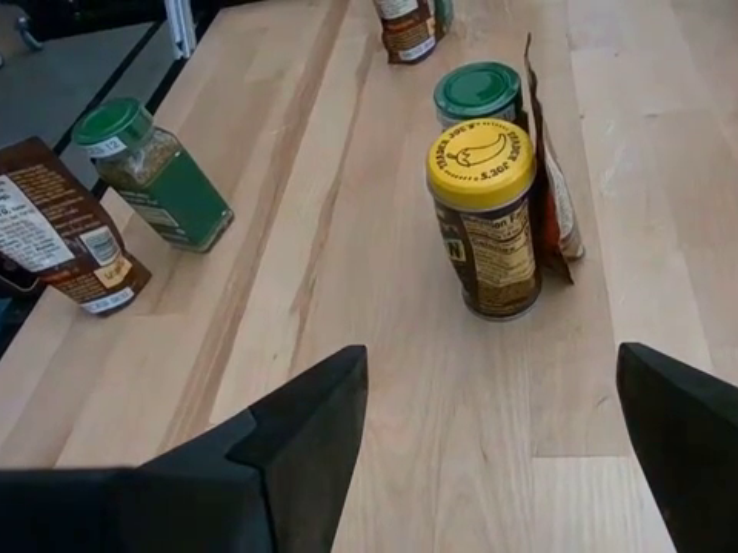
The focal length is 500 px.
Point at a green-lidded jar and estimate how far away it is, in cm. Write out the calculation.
Location: (156, 172)
Edge pixels: (127, 202), (182, 146)
Size in the image = √((182 - 127)² + (202 - 146)²) = 78 px
True size ≈ 5.2 cm
Depth = focal length × true size / size in the image = 500 × 5.2 / 78 = 33.3 cm
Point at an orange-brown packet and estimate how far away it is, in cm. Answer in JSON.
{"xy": [51, 223], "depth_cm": 31.0}
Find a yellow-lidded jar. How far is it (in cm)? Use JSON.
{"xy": [485, 223], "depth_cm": 22.3}
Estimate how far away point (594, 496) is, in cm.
22.8
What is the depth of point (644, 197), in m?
0.323
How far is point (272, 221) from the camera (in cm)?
37.8
